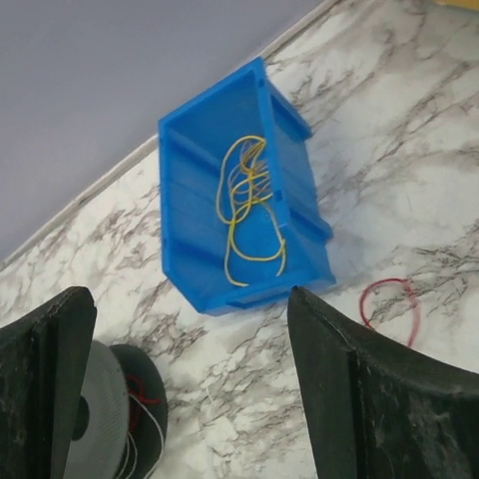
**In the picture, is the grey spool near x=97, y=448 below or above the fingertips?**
below

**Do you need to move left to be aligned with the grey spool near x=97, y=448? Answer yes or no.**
yes

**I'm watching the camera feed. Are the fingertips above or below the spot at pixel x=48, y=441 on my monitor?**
above

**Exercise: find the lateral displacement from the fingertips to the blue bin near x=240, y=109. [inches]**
2.0 in to the right

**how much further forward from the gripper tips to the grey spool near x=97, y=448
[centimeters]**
about 6.0 cm

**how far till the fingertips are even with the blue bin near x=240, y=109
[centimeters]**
about 37.1 cm

